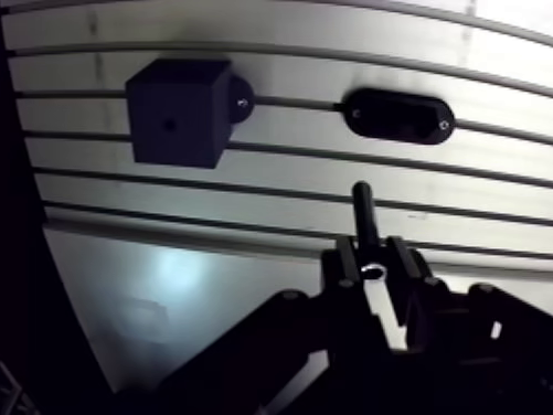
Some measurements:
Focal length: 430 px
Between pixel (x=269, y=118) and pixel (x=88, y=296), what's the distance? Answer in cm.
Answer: 38.1 centimeters
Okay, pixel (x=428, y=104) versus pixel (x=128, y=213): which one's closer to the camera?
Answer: pixel (x=428, y=104)
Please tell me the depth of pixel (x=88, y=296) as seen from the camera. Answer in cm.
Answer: 56.5 centimeters
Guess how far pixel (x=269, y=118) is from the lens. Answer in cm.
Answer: 39.5 centimeters
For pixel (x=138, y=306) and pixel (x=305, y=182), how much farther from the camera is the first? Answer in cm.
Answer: 13.1 centimeters
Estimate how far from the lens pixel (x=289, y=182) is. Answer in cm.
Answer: 43.1 centimeters
